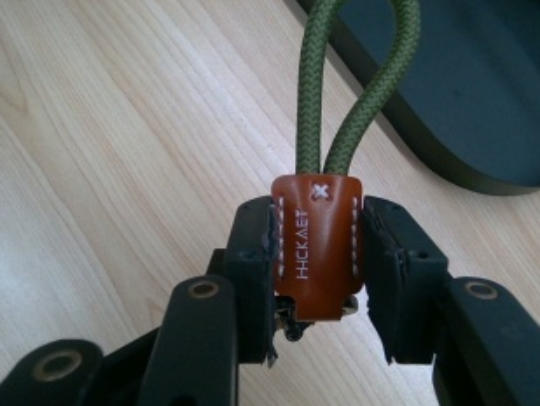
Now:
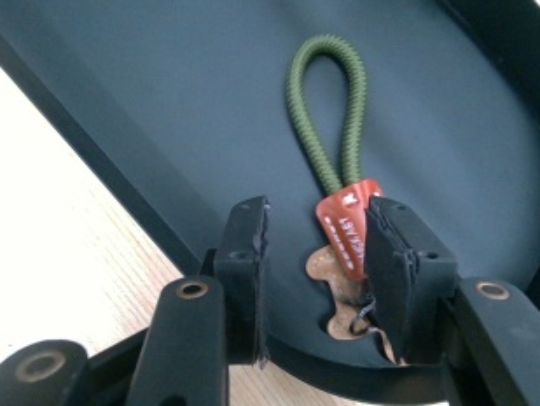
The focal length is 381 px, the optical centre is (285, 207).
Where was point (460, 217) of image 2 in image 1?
out of view
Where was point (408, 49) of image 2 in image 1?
[515, 16]
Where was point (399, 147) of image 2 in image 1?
[507, 69]
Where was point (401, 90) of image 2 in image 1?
[509, 37]
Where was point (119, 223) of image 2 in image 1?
[338, 85]
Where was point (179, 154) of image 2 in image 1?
[376, 53]
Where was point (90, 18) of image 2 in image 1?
out of view
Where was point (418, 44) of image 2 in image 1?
[521, 14]
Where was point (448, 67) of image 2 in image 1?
[538, 29]
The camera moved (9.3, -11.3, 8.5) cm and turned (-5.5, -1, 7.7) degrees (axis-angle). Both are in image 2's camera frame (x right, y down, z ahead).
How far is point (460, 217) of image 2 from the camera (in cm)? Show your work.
Same point in image 1: out of view, so can't triangulate
Depth ≈ 15.4 cm
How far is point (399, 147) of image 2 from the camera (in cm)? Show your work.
Same point in image 1: (507, 69)
Lens distortion: small
Corrected for the turn = (507, 69) rotated by (5.5, 1, -7.7) degrees = (502, -7)
Shift in y = -7 − 147 = -154 px
Pixels from centre = -7 − 207 = -214 px
Depth = (focal length × move down − pixels from centre × move ahead) ÷ shift = (381 × (-11.3) − (-214) × 8.5) ÷ (-154) = (-4305.3 − (-1819)) ÷ (-154) = -2486.3 ÷ (-154) = 16.1 cm
